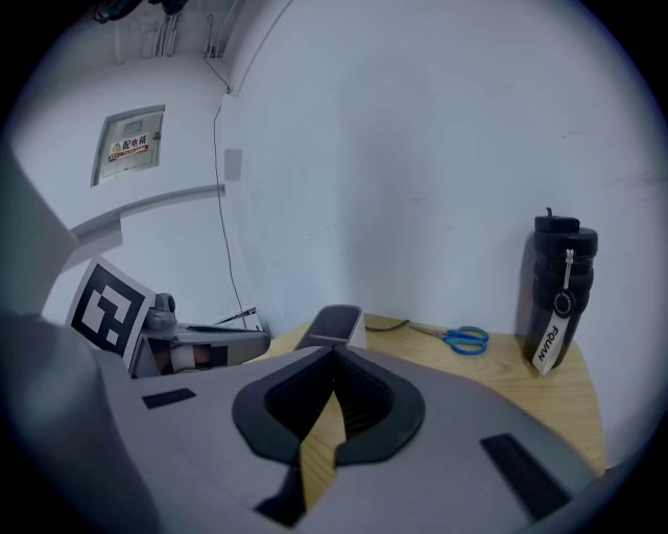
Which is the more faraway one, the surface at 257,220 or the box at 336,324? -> surface at 257,220
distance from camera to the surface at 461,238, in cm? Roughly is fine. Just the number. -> 21
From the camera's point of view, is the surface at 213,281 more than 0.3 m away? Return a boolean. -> True
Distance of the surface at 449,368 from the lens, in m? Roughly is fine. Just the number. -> 0.18
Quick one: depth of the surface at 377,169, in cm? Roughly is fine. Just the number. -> 27
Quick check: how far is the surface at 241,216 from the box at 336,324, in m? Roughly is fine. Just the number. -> 0.92
